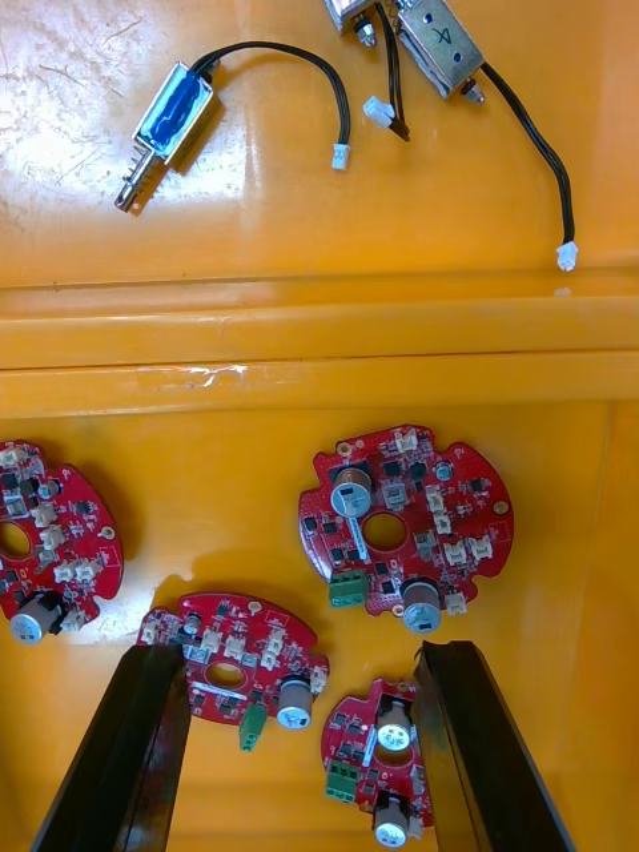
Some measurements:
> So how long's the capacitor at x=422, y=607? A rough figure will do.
About 21 mm
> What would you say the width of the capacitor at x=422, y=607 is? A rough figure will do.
About 14 mm
